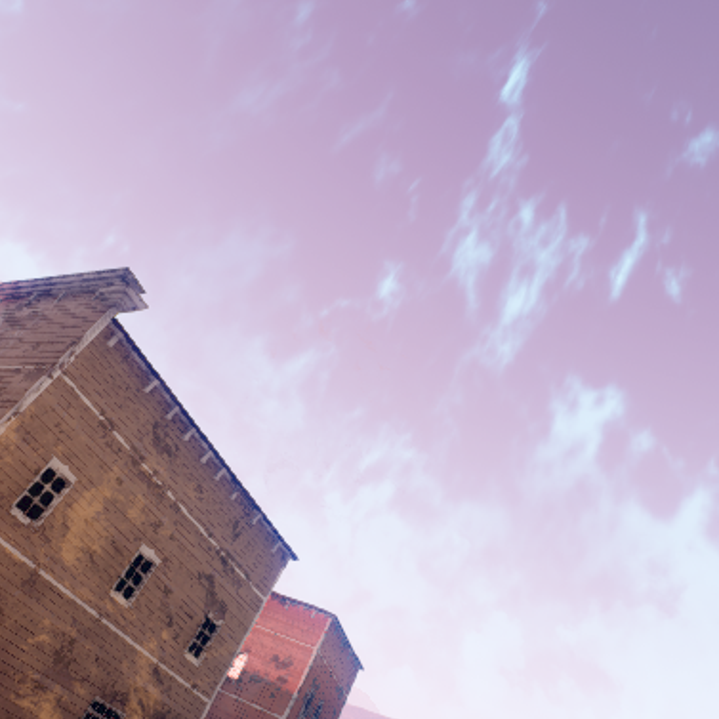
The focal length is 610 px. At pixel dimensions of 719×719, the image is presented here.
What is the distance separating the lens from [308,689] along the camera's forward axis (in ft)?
106

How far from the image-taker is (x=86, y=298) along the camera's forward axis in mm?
18454

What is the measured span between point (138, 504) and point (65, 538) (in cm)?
239

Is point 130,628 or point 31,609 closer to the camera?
point 31,609

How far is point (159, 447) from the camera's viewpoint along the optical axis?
1822 centimetres

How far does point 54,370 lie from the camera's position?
15431mm

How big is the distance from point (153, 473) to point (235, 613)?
21.6ft

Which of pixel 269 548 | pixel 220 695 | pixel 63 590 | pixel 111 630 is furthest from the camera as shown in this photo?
pixel 220 695

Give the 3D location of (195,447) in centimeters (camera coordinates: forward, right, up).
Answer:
(1945, -536, -298)

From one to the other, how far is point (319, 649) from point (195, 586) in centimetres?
1661

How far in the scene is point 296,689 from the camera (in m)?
31.1

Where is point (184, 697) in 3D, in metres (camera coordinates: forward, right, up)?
(18.72, -5.81, -11.20)

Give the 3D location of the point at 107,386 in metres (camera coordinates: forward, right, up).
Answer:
(16.77, -7.02, -0.87)

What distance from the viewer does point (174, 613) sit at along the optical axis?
18.5m

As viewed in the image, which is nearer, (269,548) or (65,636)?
(65,636)

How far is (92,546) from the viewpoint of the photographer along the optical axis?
52.9 ft

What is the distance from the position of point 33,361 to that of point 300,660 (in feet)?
78.4

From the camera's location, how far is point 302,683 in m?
31.4

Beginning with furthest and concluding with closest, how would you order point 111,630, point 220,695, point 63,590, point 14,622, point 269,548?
point 220,695
point 269,548
point 111,630
point 63,590
point 14,622

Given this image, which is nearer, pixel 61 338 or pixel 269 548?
pixel 61 338

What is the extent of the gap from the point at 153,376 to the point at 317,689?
24440mm

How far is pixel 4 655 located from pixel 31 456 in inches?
193

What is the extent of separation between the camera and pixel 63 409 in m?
15.6
